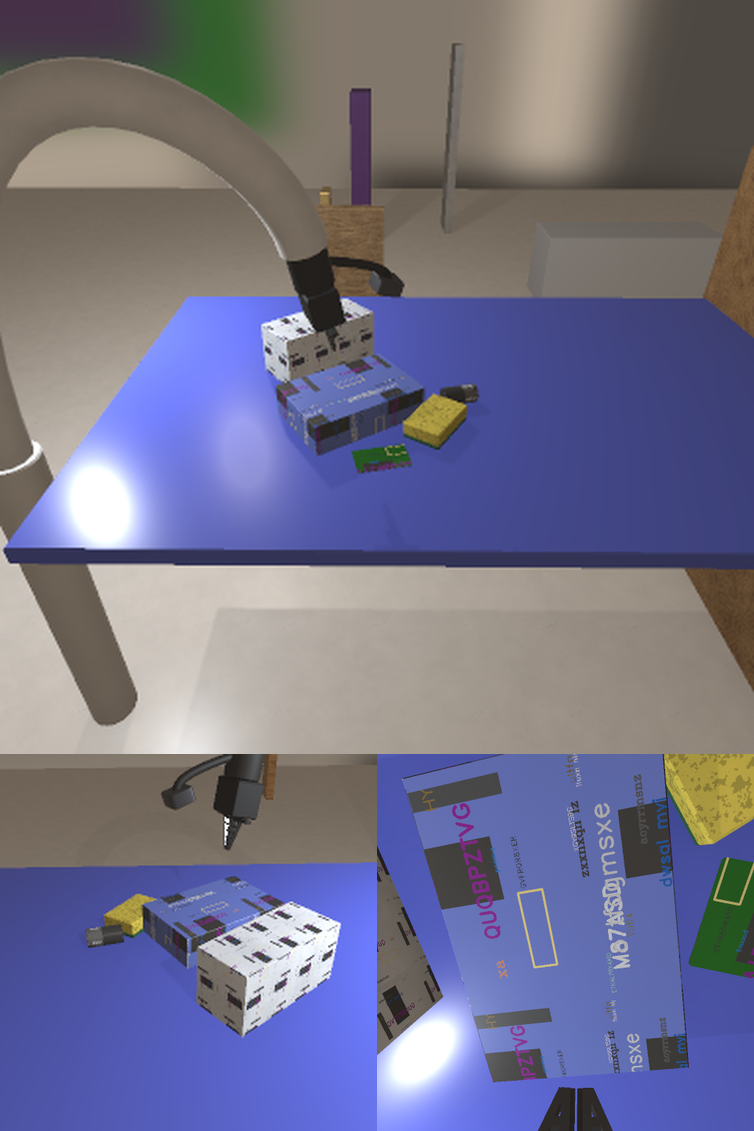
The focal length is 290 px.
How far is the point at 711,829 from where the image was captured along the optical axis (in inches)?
6.96

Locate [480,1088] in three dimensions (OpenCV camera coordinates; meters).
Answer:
(-0.086, 0.148, 0.296)

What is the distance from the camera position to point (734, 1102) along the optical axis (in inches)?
10.40

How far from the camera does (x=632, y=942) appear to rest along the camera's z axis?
176 millimetres

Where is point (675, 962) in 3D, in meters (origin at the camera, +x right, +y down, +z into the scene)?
(0.067, 0.012, 0.176)

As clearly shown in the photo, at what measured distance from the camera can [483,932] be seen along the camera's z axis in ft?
0.611

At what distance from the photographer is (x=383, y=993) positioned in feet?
0.682

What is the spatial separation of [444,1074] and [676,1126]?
0.776 feet

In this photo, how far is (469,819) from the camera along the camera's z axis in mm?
167

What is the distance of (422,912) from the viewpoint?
0.249 meters

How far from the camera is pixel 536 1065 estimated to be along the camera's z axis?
0.690 feet

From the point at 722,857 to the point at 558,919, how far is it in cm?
13.1

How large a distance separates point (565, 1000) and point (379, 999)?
5.07 inches

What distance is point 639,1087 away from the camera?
0.272 metres

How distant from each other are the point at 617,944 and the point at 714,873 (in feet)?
0.328

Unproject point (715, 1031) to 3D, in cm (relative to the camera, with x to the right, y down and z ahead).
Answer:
(13.0, 7.7, 24.6)
